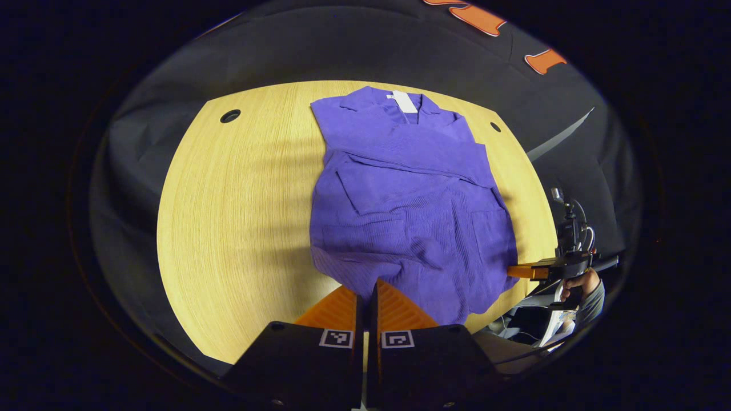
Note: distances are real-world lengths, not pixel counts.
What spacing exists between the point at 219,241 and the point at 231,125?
0.318 meters

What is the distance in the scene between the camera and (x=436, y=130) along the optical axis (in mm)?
404

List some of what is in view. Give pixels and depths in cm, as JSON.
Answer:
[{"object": "white tag", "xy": [404, 101], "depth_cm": 42.5}, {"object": "purple garment", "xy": [400, 205], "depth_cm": 31.8}, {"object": "table", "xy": [228, 228], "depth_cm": 24.5}, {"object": "tabletop", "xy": [230, 116], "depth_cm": 31.8}]

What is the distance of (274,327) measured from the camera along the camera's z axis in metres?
0.066

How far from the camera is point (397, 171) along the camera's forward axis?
0.341m

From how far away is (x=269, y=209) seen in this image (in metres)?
0.272

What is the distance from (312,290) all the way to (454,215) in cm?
30.0

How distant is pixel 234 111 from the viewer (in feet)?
1.063

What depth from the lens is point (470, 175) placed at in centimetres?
37.1

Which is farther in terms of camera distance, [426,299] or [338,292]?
[426,299]

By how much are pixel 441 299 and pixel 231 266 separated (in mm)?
361

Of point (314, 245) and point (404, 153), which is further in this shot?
point (404, 153)

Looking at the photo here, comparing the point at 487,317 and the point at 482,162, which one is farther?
the point at 482,162

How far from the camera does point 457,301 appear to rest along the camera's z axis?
0.267 metres

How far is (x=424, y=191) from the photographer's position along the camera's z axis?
338 millimetres

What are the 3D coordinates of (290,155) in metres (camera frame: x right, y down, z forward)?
(-0.142, -0.116, 0.312)

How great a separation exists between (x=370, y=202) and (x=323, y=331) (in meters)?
0.256

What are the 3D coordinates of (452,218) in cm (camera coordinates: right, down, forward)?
(17.0, 2.1, 33.0)
